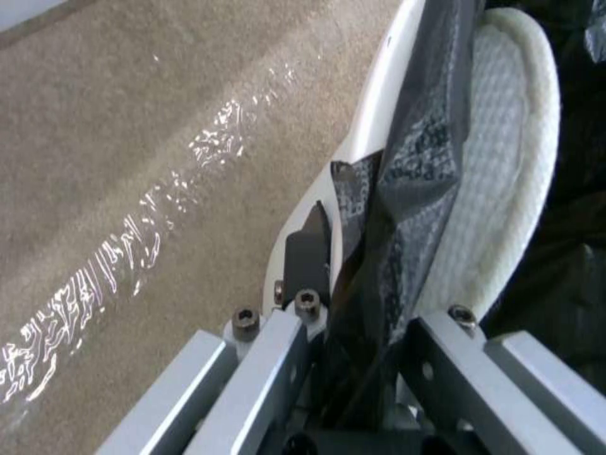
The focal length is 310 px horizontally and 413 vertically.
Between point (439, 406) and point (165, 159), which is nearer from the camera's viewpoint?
point (439, 406)

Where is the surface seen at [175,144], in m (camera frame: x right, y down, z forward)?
(-0.143, -0.070, 0.342)

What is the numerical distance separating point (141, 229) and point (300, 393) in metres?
0.27

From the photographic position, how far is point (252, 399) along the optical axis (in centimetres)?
6.8

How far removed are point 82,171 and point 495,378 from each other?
1.151 ft

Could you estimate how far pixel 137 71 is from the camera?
33.8 centimetres

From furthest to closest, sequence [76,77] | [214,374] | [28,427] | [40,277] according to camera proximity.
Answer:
[76,77] → [40,277] → [28,427] → [214,374]

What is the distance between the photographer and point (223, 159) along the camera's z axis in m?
0.36

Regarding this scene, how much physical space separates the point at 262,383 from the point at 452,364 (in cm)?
4.7

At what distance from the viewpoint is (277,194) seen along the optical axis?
1.252 feet

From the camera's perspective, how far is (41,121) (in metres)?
0.29

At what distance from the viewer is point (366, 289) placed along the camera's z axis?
88 millimetres

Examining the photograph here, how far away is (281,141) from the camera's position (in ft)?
1.32

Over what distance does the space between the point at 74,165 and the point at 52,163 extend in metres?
0.02

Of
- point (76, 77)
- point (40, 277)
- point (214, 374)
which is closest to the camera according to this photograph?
point (214, 374)

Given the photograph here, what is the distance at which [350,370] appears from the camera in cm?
8.9

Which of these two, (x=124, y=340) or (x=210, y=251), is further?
(x=210, y=251)

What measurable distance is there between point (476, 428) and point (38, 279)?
333mm

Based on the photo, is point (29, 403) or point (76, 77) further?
point (76, 77)

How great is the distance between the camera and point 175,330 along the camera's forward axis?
300 mm

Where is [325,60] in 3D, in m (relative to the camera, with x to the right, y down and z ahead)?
(0.033, -0.191, 0.468)

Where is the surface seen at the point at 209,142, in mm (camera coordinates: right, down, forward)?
(-110, -74, 359)

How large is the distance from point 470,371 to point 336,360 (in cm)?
3.6
